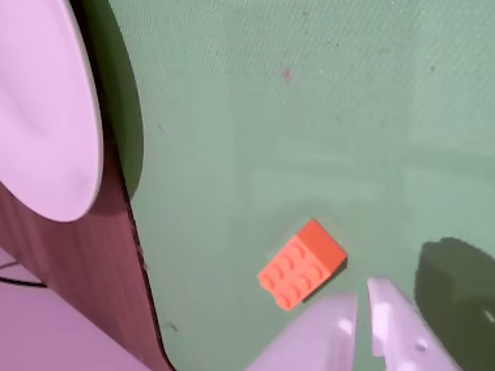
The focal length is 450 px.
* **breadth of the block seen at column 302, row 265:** 1.8 centimetres.
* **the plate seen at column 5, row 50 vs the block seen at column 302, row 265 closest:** The block.
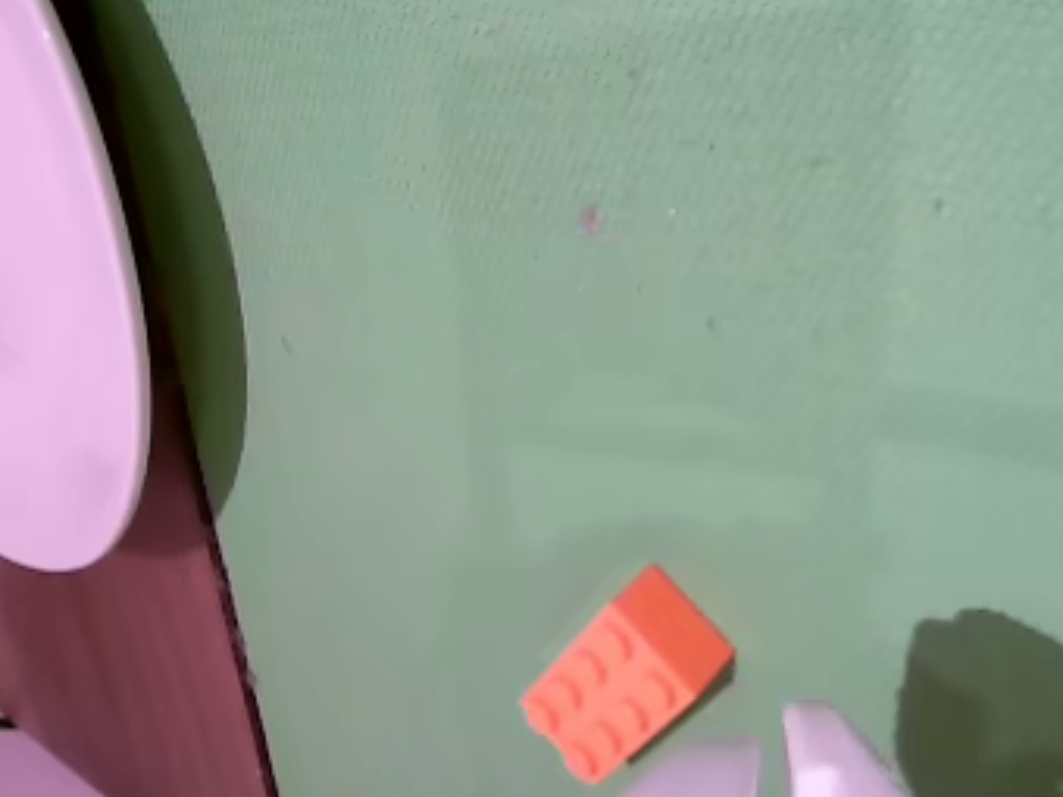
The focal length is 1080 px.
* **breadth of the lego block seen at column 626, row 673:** 1.8 centimetres.
